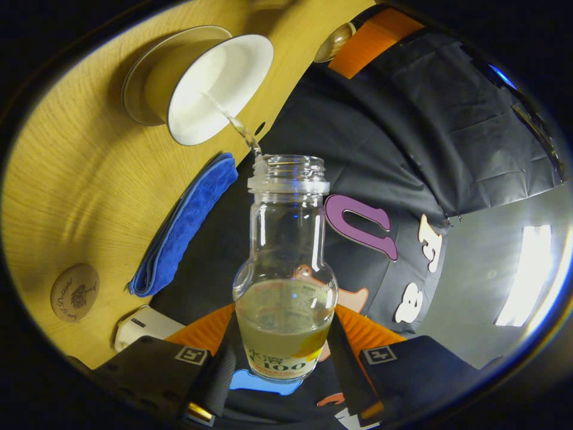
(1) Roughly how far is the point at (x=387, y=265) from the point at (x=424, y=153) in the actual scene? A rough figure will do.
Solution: It comes to 54 cm.
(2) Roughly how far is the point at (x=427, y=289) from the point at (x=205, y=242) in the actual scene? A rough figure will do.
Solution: It comes to 103 cm.
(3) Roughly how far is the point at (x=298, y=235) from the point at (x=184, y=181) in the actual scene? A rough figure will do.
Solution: It comes to 27 cm.
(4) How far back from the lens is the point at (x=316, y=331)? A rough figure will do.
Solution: It's roughly 9 cm from the lens.
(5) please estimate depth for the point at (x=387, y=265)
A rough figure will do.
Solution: Depth: 64 cm.
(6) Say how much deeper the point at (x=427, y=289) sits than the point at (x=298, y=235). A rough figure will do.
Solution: by 63 cm
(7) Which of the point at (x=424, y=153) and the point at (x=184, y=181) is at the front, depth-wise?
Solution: Should be the point at (x=184, y=181).
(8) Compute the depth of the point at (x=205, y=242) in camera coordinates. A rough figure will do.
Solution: It's roughly 47 cm from the lens.
